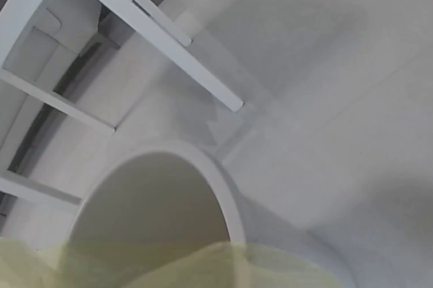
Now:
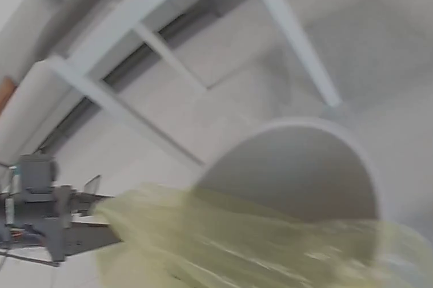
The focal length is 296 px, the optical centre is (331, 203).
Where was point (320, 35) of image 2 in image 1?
[214, 37]
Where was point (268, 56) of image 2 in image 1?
[167, 75]
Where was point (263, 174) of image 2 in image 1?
[142, 218]
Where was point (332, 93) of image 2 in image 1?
[231, 96]
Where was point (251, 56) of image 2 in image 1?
[151, 80]
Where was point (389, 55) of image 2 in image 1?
[286, 36]
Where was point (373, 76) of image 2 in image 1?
[273, 64]
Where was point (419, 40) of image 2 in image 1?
[315, 12]
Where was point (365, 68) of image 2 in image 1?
[264, 58]
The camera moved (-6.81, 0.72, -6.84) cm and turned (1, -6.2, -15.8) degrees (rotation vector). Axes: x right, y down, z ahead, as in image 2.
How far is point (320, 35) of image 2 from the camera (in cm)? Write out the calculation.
Match in image 1: (214, 37)
Lens distortion: too large to triangulate
Depth ~ 74.1 cm
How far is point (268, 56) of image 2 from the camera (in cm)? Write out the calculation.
Match in image 1: (167, 75)
Lens distortion: too large to triangulate
Depth ~ 79.6 cm
